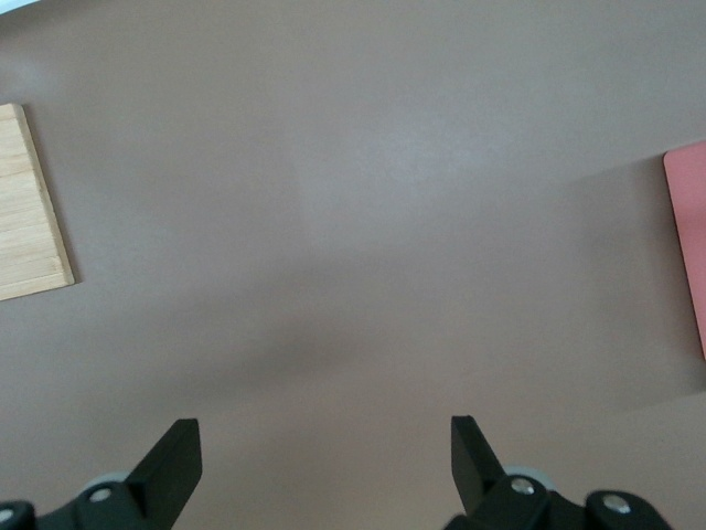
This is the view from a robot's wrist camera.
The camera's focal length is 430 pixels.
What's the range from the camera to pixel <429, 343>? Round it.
approx. 59 cm
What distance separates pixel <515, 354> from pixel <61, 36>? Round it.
approx. 73 cm
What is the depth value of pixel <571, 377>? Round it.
approx. 59 cm
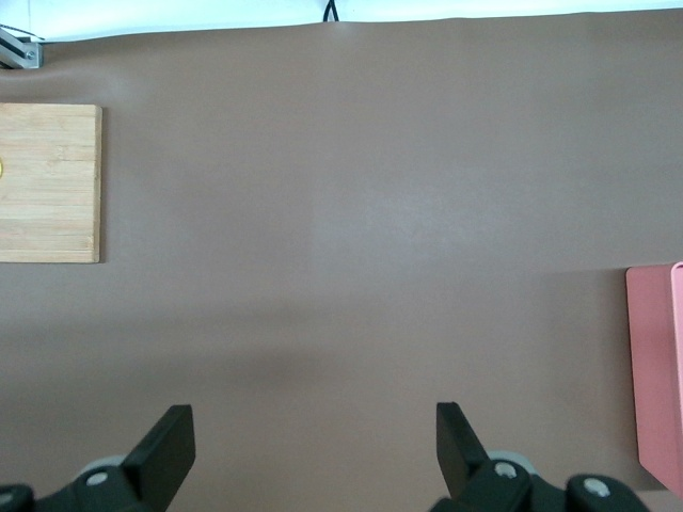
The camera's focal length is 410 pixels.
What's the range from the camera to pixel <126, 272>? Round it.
approx. 63 cm
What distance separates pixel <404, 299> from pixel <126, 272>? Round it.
approx. 43 cm
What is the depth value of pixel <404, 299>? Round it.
approx. 63 cm
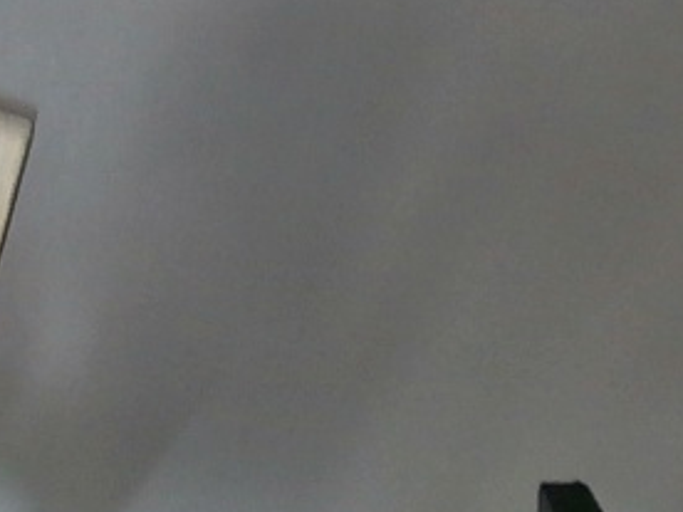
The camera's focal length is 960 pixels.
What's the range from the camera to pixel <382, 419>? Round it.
approx. 69 cm
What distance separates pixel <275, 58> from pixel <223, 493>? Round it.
approx. 35 cm
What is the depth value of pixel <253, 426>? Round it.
approx. 69 cm
